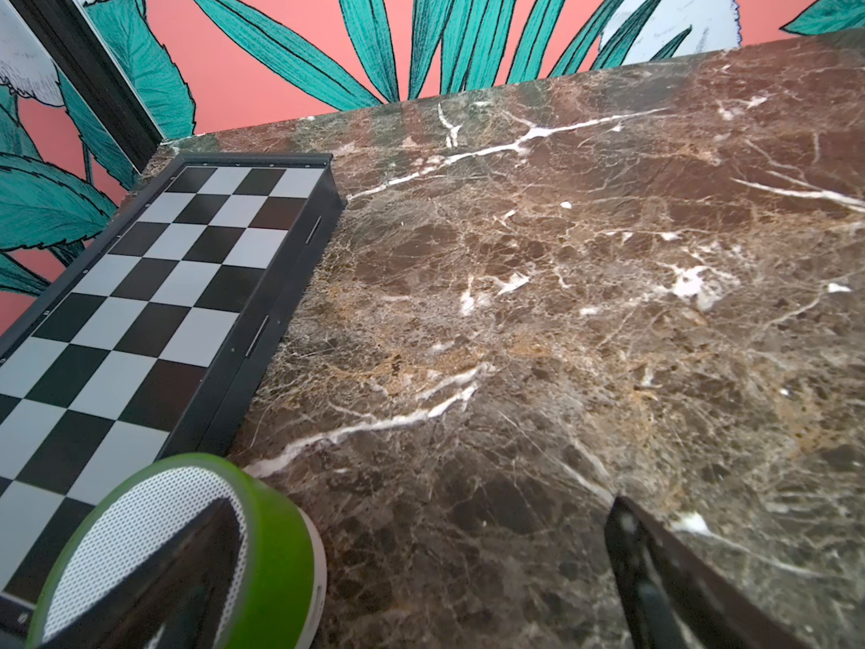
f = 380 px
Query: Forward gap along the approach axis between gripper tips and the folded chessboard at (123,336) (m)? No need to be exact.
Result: 0.09 m ahead.
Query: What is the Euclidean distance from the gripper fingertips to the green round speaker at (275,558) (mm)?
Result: The gap is 39 mm.
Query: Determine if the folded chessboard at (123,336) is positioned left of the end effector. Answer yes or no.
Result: Yes
